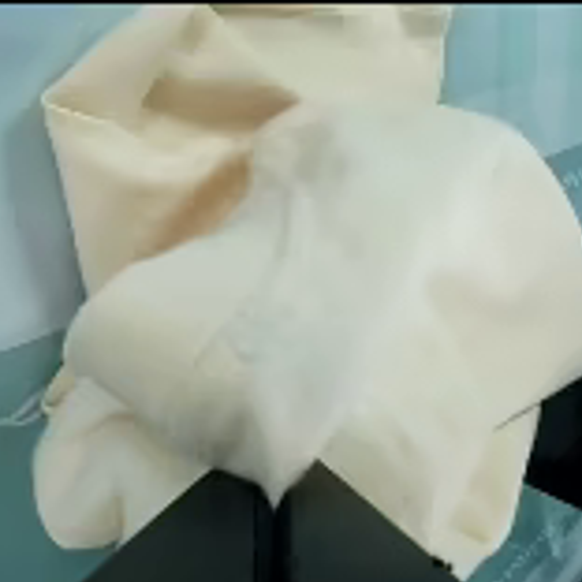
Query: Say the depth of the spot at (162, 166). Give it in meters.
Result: 0.266 meters or so.
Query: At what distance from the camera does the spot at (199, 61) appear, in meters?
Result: The spot at (199, 61) sits about 0.276 meters away.
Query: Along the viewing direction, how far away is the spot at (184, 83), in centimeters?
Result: Maybe 27.4 centimeters.
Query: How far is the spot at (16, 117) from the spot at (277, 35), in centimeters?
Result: Somewhere around 10.3 centimeters.
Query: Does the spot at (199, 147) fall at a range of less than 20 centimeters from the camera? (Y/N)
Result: N
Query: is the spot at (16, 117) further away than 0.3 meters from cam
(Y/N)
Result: N
